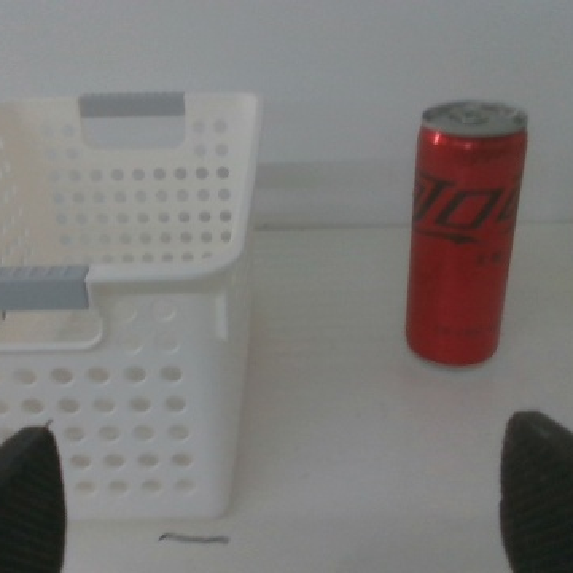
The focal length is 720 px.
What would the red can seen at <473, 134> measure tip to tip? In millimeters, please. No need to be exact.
approx. 151 mm

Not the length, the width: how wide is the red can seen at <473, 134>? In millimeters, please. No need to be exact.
approx. 52 mm

